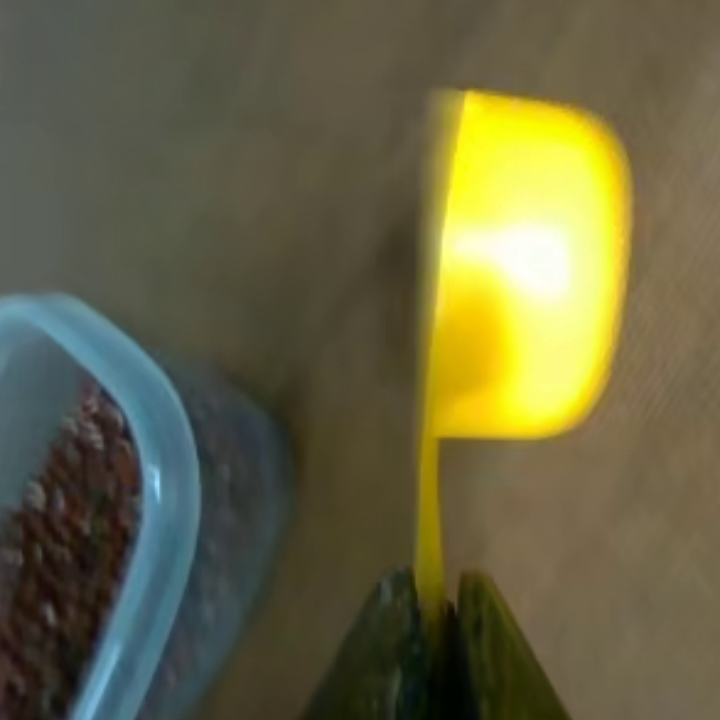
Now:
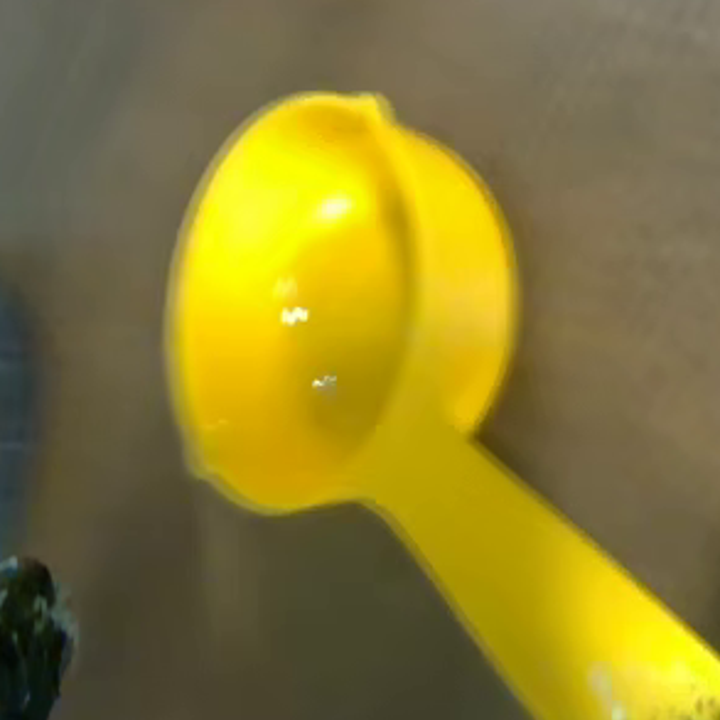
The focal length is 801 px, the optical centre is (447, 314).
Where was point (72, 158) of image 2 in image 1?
[352, 314]
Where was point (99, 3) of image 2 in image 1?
[387, 205]
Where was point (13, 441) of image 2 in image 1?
[282, 527]
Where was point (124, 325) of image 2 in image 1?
[392, 445]
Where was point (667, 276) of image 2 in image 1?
out of view
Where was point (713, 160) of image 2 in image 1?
out of view
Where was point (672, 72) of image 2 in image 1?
out of view
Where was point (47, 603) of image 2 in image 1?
on the gripper
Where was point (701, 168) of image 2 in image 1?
out of view
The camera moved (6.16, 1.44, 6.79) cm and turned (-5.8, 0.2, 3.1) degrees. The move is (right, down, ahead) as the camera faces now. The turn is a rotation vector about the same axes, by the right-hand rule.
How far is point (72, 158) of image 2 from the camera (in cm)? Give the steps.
In image 1: (352, 314)
Lens distortion: small
Without the rotation = (352, 314) rotated by (5.8, -0.2, -3.1) degrees = (347, 238)
Shift in x = 347 − 72 = 275 px
Pixels from centre = 347 − 447 = -100 px
Depth = (focal length × move right − pixels from centre × move ahead) / shift = (801 × 6.16 − (-100) × 6.79) / 275 = (4934.16 − (-679)) / 275 = 5613.16 / 275 = 20.4 cm
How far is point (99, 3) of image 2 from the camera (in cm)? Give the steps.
In image 1: (387, 205)
Lens distortion: small
Without the rotation = (387, 205) rotated by (5.8, -0.2, -3.1) degrees = (375, 125)
Shift in x = 375 − 99 = 276 px
Pixels from centre = 375 − 447 = -72 px
Depth = (focal length × move right − pixels from centre × move ahead) / shift = (801 × 6.16 − (-72) × 6.79) / 276 = (4934.16 − (-488.88)) / 276 = 5423.04 / 276 = 19.6 cm
